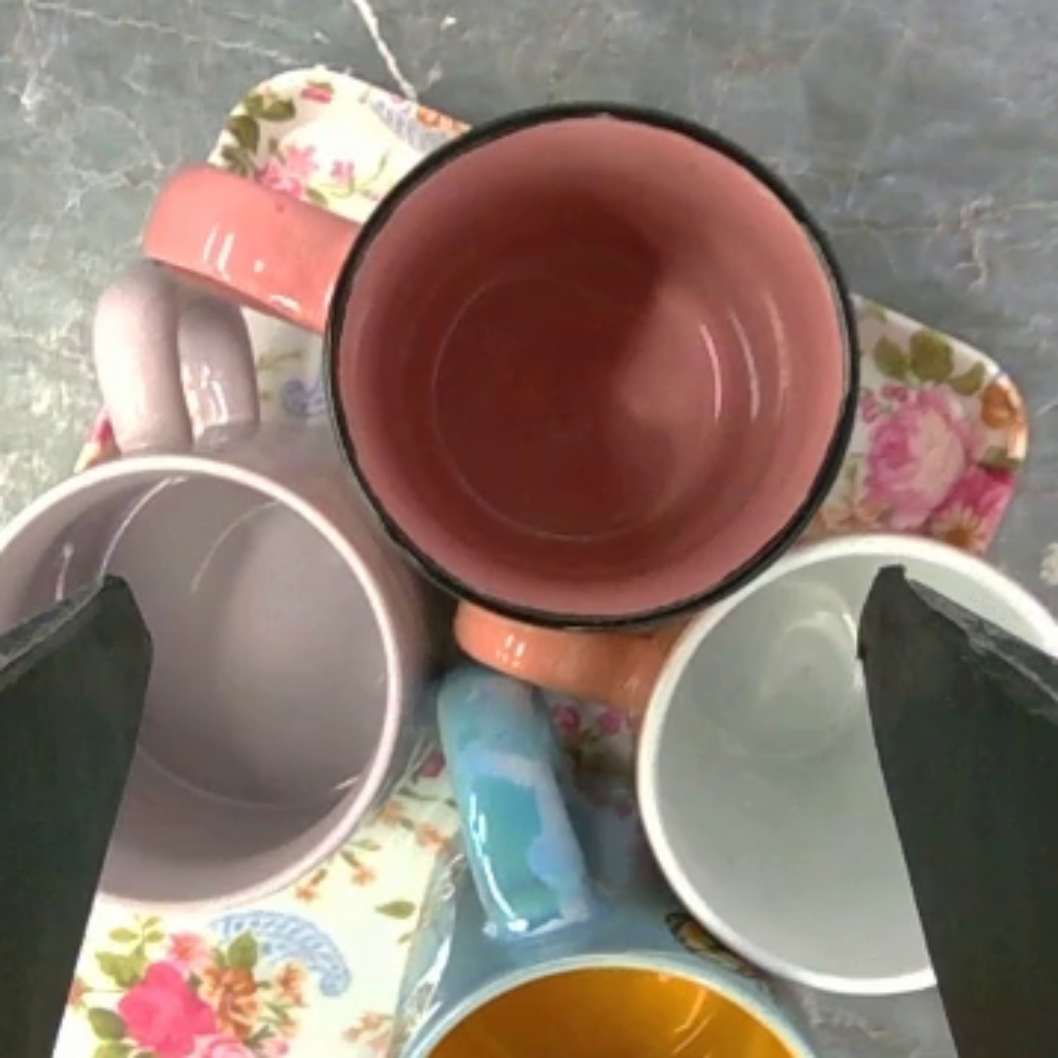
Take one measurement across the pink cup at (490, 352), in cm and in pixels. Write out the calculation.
Real size ≈ 8.2 cm
Edges: (355, 470), (732, 143)
Apparent size = √((732 - 355)² + (470 - 143)²) = 499 px
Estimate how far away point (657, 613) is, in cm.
20.9
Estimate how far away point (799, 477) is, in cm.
21.3
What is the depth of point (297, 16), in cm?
33.1
